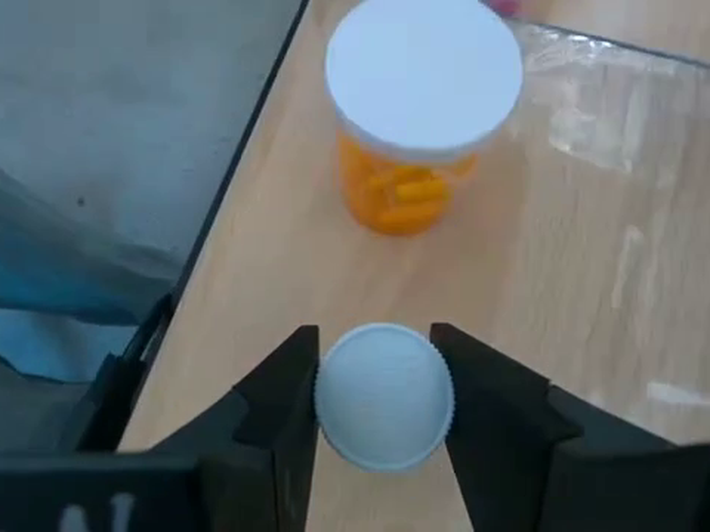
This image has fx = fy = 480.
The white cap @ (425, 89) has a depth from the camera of 10.8 centimeters.
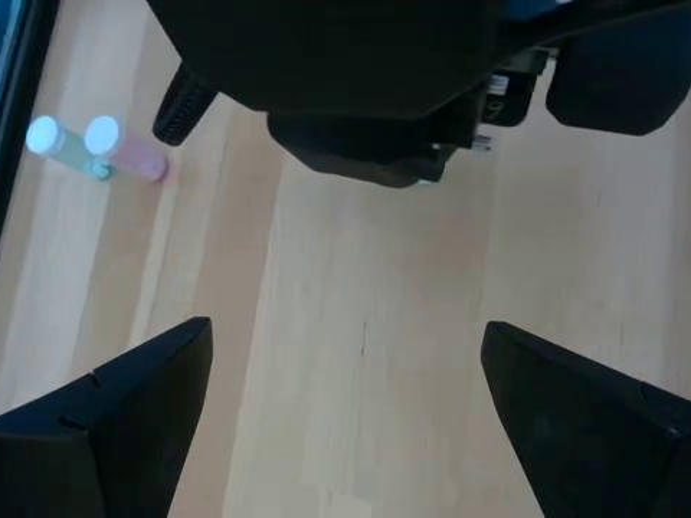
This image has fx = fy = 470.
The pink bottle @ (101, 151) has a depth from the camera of 28.6 centimeters.
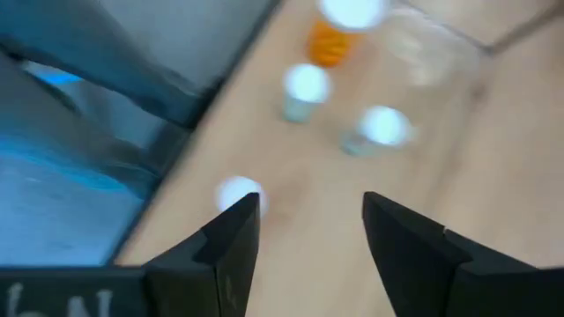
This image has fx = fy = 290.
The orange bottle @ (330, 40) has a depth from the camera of 21.8 centimeters.
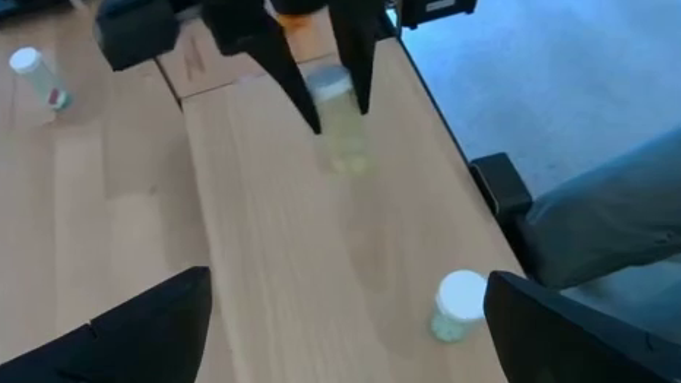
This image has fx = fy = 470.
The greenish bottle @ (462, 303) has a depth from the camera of 24.4 centimeters.
